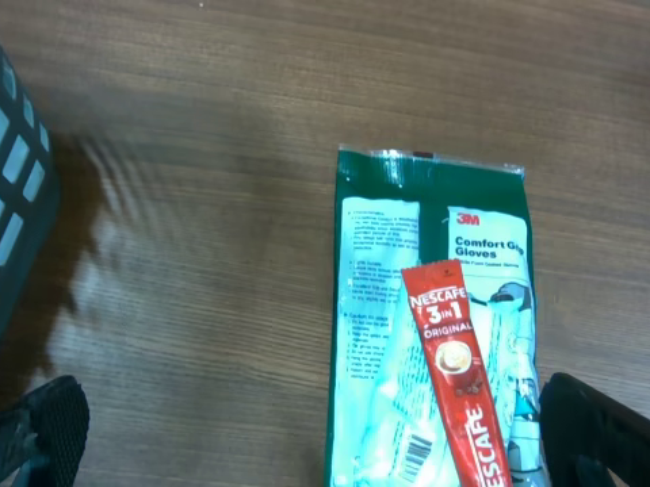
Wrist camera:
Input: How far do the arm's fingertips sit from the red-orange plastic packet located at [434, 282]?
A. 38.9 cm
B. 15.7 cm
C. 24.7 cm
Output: B. 15.7 cm
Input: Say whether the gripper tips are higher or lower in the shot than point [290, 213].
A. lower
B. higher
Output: A. lower
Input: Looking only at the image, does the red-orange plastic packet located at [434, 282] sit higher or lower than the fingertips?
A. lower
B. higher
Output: B. higher
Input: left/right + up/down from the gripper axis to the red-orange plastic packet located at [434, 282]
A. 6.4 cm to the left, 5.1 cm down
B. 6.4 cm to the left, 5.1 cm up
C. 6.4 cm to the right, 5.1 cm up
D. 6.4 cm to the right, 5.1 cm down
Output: D. 6.4 cm to the right, 5.1 cm down
